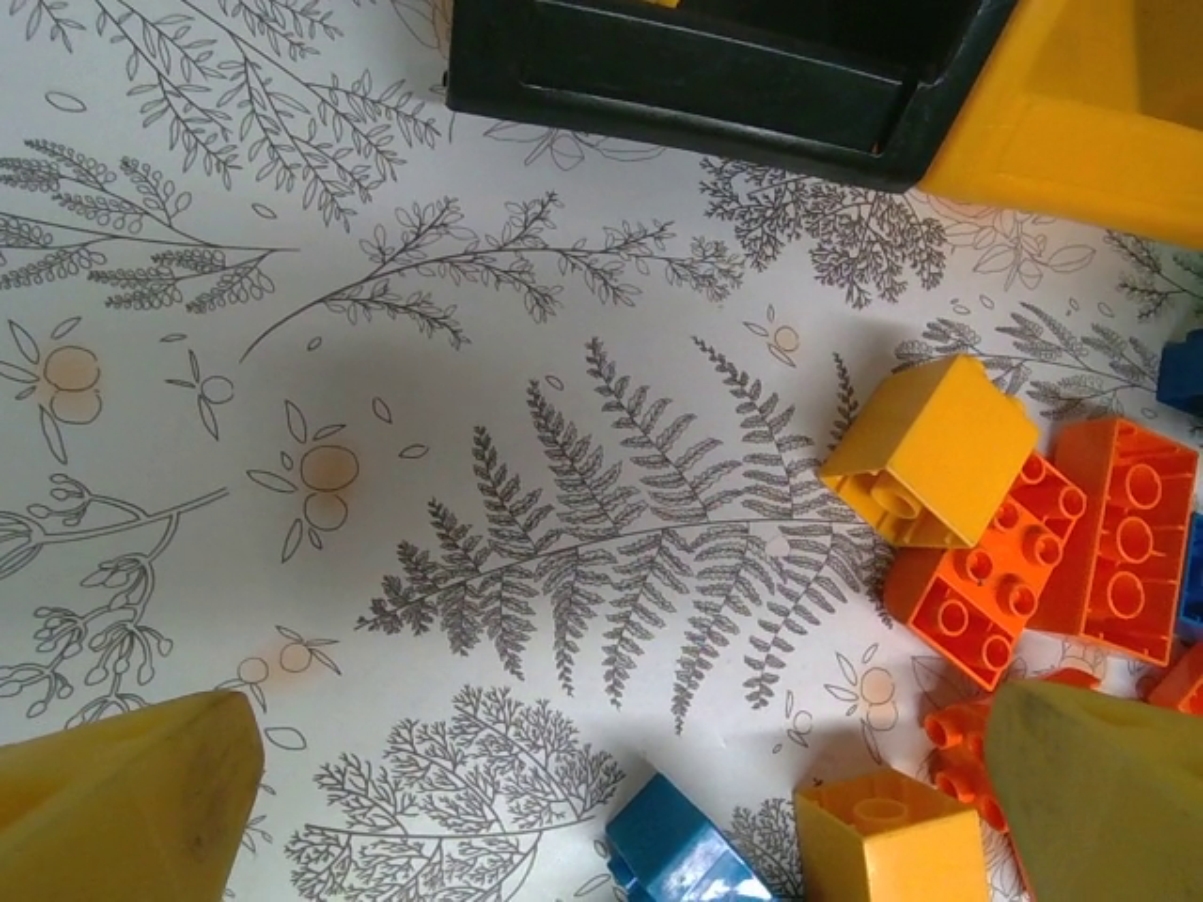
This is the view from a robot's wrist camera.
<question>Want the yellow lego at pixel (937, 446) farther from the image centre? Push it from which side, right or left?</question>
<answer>left</answer>
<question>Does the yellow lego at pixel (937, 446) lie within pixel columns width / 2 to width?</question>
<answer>yes</answer>
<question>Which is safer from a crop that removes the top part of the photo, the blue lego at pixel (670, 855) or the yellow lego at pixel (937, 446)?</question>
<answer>the blue lego</answer>
